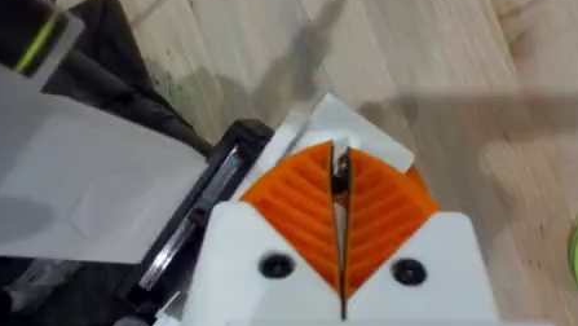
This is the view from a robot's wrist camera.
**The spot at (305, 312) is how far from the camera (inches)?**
4.2 inches

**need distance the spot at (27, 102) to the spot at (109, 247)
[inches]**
3.0 inches

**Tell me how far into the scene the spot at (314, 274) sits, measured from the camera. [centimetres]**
11.4 centimetres

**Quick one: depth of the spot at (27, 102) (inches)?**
6.3 inches

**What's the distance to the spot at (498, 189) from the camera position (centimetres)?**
35.1 centimetres

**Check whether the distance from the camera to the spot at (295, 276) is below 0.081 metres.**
no

